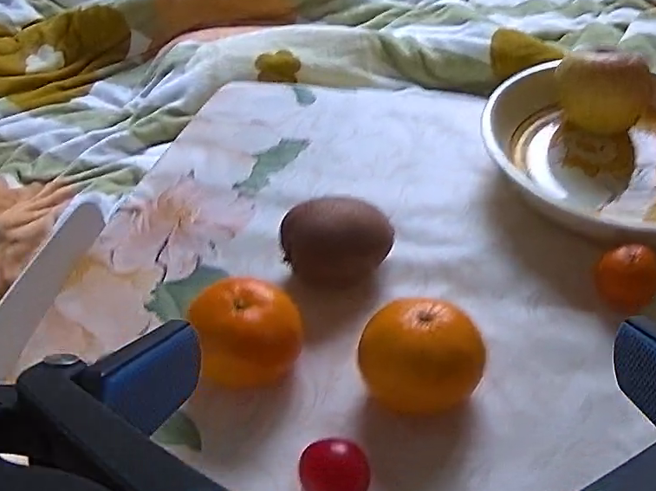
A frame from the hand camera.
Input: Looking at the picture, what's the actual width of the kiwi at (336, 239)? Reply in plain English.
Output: 6.1 cm
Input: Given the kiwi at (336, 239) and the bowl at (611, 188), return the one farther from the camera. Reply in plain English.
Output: That's the bowl.
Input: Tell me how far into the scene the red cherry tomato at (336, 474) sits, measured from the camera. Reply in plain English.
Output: Its depth is about 24.5 cm.
